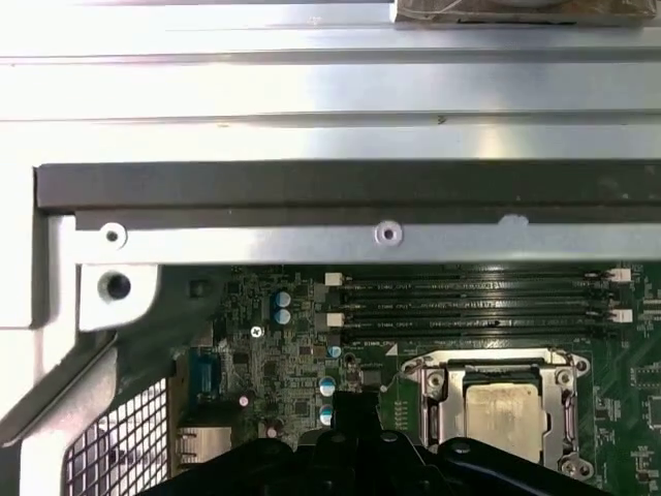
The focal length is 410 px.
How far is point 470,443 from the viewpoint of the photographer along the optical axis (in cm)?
10.9

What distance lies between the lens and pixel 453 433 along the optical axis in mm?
212

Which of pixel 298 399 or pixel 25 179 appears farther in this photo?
pixel 298 399

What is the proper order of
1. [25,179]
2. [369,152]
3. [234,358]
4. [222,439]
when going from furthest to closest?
[369,152], [234,358], [222,439], [25,179]

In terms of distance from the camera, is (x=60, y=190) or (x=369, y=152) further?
(x=369, y=152)

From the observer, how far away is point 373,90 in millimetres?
251

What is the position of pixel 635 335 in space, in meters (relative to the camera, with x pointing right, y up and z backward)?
(0.169, -0.045, -0.222)

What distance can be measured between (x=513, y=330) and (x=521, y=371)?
0.86 inches

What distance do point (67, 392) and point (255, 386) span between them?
0.454 ft

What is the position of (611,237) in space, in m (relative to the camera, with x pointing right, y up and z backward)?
(0.052, 0.003, -0.074)

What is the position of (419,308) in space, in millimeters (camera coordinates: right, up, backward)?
(49, -30, -221)

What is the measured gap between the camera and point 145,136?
0.25 m

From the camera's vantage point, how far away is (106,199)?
73mm

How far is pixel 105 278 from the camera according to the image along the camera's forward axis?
2.99 inches

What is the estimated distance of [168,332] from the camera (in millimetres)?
127

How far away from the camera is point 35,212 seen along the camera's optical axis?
7.3 centimetres

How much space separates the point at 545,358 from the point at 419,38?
201 millimetres

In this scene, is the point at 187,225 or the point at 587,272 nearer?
the point at 187,225

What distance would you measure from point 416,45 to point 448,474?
0.24 meters

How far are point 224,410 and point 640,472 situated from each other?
225 millimetres

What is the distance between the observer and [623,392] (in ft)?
0.72

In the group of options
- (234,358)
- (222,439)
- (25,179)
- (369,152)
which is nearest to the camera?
(25,179)

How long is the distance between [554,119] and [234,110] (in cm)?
19.7
